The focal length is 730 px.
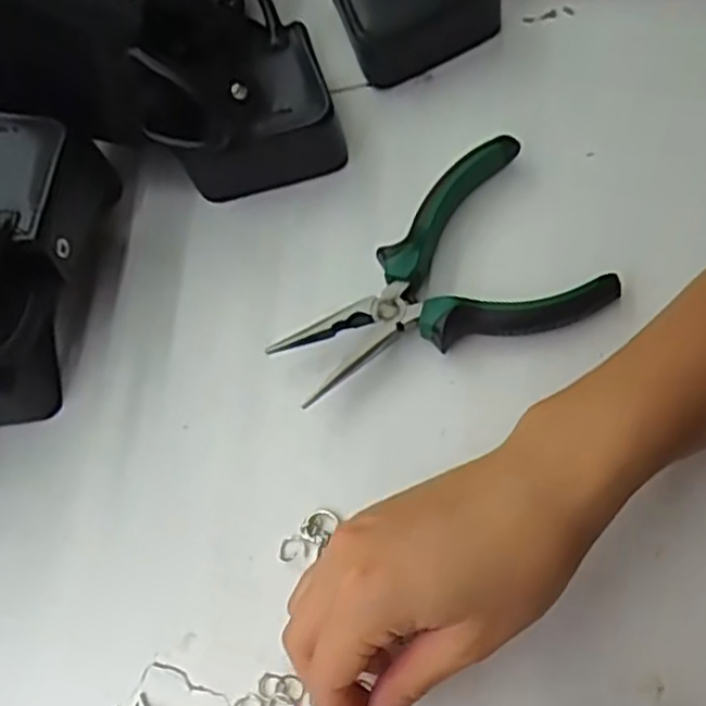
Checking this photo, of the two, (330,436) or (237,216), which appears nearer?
(330,436)

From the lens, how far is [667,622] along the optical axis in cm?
27.5

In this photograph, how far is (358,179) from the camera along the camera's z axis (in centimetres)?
40.3

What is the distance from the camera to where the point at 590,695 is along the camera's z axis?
27.0 centimetres

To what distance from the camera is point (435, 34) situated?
1.337 feet

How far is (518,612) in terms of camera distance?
0.226m

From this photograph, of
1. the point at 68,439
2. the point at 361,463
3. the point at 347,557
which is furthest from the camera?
the point at 68,439

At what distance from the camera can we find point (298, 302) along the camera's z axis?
378 mm

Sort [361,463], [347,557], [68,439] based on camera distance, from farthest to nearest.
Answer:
[68,439]
[361,463]
[347,557]

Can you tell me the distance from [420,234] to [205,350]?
11.6 centimetres

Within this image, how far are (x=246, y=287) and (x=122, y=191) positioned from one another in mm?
84

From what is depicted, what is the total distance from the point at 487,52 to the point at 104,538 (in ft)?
1.005

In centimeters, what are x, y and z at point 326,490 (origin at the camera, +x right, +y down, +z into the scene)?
(-1.1, 6.4, 33.3)

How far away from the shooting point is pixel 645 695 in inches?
10.41

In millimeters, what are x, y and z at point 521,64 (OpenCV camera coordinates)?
(92, -144, 411)

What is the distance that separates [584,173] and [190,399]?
0.223 metres

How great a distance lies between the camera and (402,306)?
0.345m

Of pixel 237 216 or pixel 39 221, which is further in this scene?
pixel 237 216

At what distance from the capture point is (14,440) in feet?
1.224

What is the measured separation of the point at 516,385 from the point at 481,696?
142mm

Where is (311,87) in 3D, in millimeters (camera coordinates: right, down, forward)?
(-14, -116, 380)

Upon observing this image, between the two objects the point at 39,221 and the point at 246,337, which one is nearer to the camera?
the point at 39,221

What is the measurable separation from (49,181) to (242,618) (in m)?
0.195
